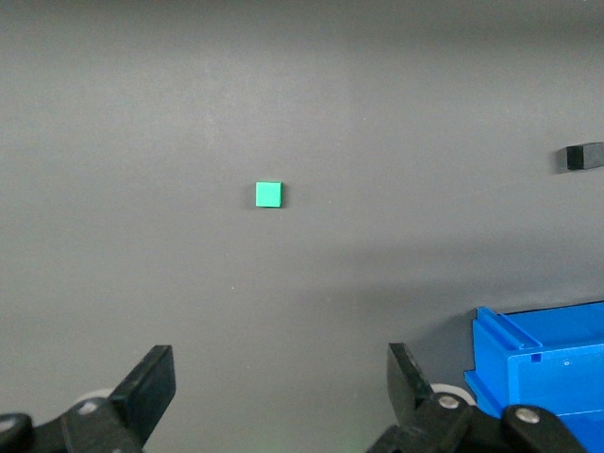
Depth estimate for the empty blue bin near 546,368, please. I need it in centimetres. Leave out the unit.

62.0

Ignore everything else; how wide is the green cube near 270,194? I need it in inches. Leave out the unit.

1.6

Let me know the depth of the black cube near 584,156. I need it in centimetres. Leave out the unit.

53.1

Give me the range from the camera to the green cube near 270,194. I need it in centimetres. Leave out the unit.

54.1

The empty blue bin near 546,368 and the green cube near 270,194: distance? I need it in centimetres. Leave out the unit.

55.3

